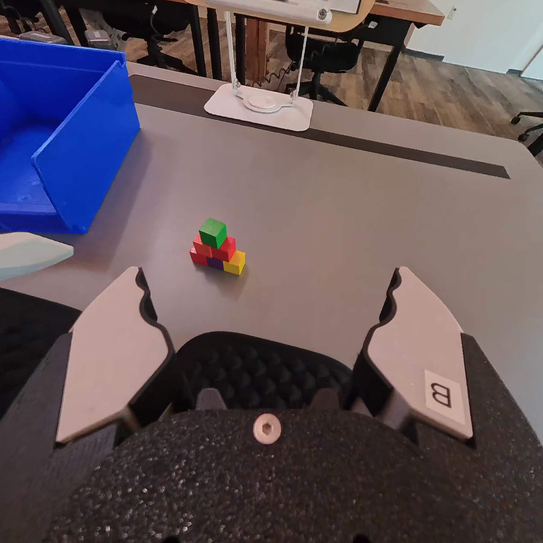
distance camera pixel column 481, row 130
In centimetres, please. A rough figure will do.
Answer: 224 centimetres
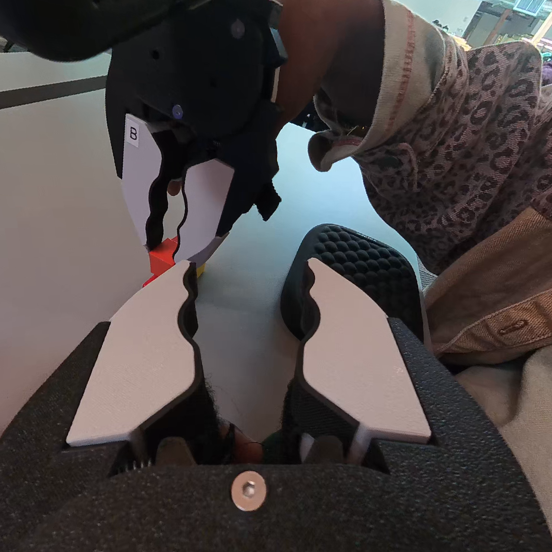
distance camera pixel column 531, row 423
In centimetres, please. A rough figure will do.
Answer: 21 centimetres
